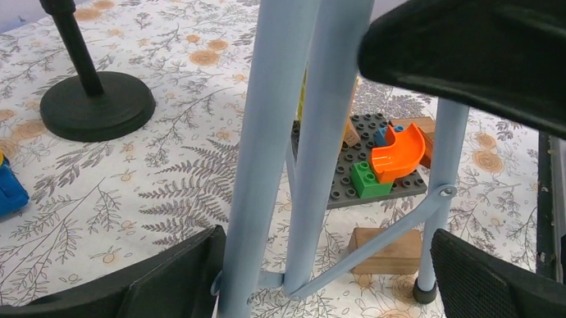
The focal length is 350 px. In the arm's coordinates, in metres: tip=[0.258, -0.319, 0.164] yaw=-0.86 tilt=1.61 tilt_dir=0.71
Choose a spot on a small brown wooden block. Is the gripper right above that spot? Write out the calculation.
Small brown wooden block: pixel (395, 260)
Where the gripper would land: (326, 232)
Error right in the image ≈ 0.076 m
Error up in the image ≈ 0.069 m, ignoring height (the point only appears below the landing spot because of the viewpoint)
Image right, in the arm's axes = (cos(yaw), sin(yaw)) = (cos(-0.86), sin(-0.86)) = (0.652, -0.758)
Image up, in the arm's axes = (-sin(yaw), cos(yaw)) = (0.758, 0.652)
Move = error right × image right + error up × image up = 0.076 × (0.652, -0.758) + 0.069 × (0.758, 0.652) = (0.102, -0.013) m
Target = tip + move = (0.258, -0.319) + (0.102, -0.013) = (0.360, -0.332) m
Distance to move = √(0.102² + (-0.013)²) = 0.103 m
Lined up (within 0.02 m)? 0.103 ≥ 0.02, so no
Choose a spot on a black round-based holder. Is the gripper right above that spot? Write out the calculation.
Black round-based holder: pixel (98, 106)
Where the gripper would land: (326, 232)
Error right in the image ≈ -0.228 m
Error up in the image ≈ 0.226 m
Image right, in the arm's axes = (cos(yaw), sin(yaw)) = (cos(-0.86), sin(-0.86)) = (0.652, -0.758)
Image up, in the arm's axes = (-sin(yaw), cos(yaw)) = (0.758, 0.652)
Move = error right × image right + error up × image up = -0.228 × (0.652, -0.758) + 0.226 × (0.758, 0.652) = (0.023, 0.320) m
Target = tip + move = (0.258, -0.319) + (0.023, 0.320) = (0.281, 0.001) m
Distance to move = √(0.023² + 0.320²) = 0.321 m
Lined up (within 0.02 m)? 0.321 ≥ 0.02, so no
